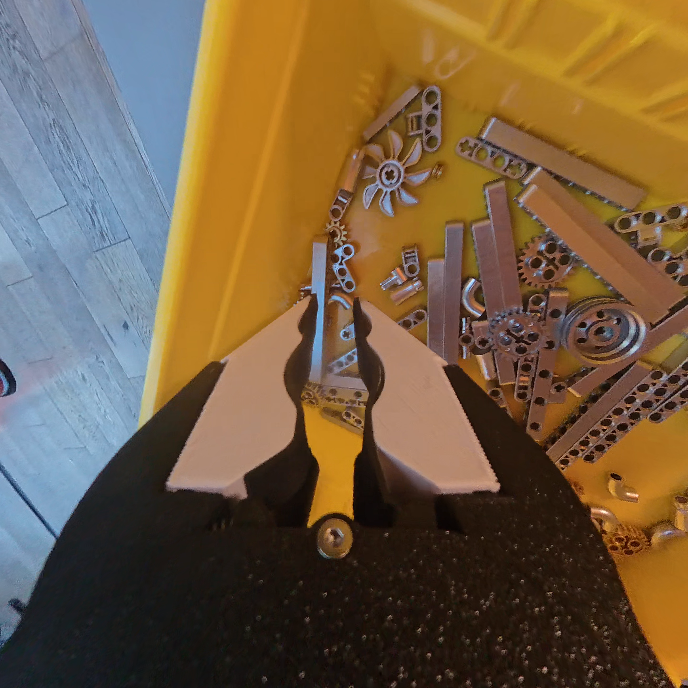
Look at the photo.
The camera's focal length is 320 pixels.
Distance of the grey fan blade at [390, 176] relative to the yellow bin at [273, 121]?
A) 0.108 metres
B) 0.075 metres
B

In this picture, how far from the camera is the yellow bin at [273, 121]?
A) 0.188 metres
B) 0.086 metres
B

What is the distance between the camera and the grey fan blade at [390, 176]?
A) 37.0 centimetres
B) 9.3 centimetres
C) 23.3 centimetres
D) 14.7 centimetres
D

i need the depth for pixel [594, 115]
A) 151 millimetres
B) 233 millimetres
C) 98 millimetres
C

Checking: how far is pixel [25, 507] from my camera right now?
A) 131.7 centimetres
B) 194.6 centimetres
B

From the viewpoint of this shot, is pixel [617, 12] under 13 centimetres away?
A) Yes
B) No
A

